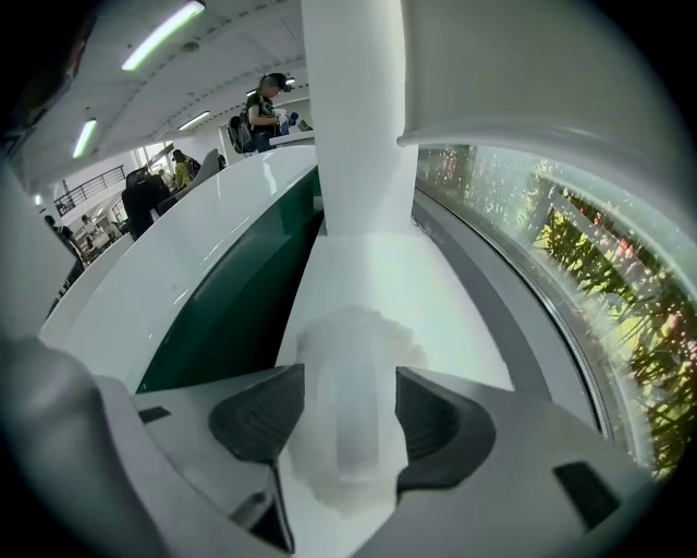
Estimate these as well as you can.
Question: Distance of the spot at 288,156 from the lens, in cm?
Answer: Around 64.5 centimetres.

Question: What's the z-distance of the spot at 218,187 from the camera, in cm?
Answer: 60.2 centimetres or so.

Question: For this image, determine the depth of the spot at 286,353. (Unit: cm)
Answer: It's roughly 17.9 centimetres from the lens.

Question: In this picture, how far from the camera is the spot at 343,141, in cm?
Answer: It's roughly 24.8 centimetres from the lens.

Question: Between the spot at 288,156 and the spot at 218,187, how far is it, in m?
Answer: Roughly 0.370 metres.

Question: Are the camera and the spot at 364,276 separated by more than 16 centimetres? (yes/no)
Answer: yes

